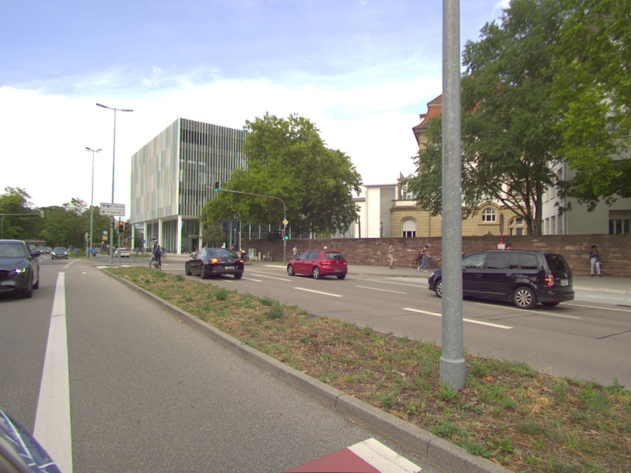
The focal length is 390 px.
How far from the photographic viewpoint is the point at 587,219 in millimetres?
27818

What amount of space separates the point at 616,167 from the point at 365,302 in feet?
53.4

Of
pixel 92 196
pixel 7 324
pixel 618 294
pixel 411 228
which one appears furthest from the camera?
pixel 92 196

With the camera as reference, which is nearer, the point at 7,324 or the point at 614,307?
the point at 7,324

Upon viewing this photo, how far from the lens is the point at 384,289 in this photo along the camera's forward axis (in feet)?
51.6

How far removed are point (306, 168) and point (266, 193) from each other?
21.4 feet

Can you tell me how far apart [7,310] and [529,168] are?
23356mm

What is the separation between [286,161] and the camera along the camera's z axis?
40.7 meters

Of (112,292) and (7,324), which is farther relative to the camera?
(112,292)

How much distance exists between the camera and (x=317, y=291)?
46.7ft

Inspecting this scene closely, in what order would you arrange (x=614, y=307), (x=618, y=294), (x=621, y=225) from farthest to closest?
(x=621, y=225) → (x=618, y=294) → (x=614, y=307)

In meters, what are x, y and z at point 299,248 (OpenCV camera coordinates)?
(-1.61, 1.11, 39.20)

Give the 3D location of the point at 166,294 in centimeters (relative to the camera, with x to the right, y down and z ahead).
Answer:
(-402, 152, 1074)

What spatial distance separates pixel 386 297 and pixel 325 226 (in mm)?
31982

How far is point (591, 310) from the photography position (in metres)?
10.8

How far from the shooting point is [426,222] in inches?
1767

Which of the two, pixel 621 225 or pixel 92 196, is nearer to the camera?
pixel 621 225

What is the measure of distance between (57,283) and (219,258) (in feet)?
20.7

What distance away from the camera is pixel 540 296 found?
10286 millimetres

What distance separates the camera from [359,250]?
32.9 metres

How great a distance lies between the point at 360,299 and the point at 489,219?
41093 millimetres

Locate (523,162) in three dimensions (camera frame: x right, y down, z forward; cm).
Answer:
(1180, -406, 2197)

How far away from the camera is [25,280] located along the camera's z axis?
11.2 m
